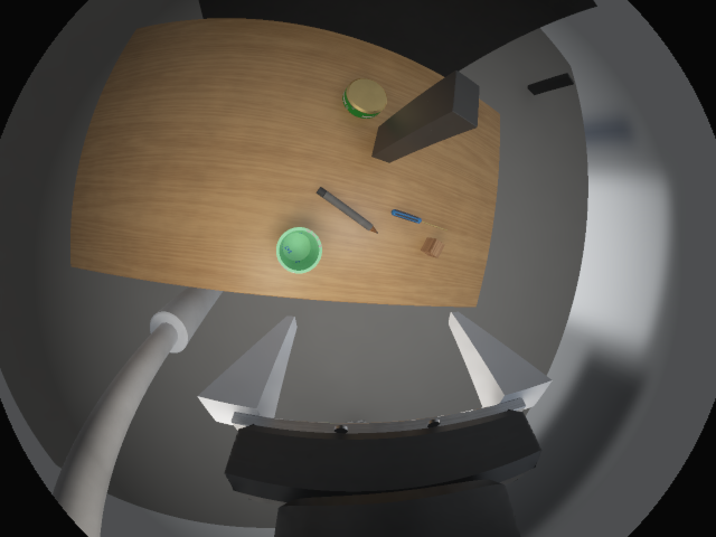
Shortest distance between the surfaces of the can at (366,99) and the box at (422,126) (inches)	0.9 inches
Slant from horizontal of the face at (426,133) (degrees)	90°
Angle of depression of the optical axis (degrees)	68°
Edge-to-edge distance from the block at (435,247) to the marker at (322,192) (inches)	4.4 inches
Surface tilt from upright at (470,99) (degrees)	90°
